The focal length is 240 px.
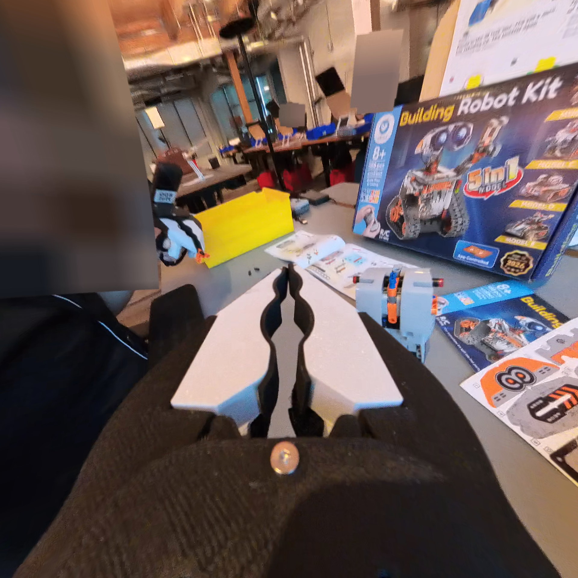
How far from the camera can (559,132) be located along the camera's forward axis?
0.26 meters

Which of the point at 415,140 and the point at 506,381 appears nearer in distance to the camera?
the point at 506,381

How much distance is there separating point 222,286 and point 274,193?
0.35 meters

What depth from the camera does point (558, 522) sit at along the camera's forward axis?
6.25 inches

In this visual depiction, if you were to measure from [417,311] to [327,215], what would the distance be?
1.912 ft

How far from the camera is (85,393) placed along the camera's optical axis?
31.0 cm

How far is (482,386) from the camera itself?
23.5 cm

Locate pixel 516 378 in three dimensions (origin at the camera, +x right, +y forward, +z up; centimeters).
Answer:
(21.7, 23.2, -8.6)

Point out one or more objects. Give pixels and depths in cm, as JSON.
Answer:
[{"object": "kit box", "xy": [469, 187], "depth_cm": 33.6}]

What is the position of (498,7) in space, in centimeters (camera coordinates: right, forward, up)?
(29.4, 34.1, 39.6)

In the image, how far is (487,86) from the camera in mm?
307

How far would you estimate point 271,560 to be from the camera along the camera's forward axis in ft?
0.12

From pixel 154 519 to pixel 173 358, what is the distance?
0.04m

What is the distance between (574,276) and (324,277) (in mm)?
331

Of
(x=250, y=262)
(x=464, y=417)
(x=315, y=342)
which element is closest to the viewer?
(x=464, y=417)

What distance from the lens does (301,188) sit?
4035 millimetres

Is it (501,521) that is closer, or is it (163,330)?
(501,521)

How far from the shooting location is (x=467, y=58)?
38.3 cm
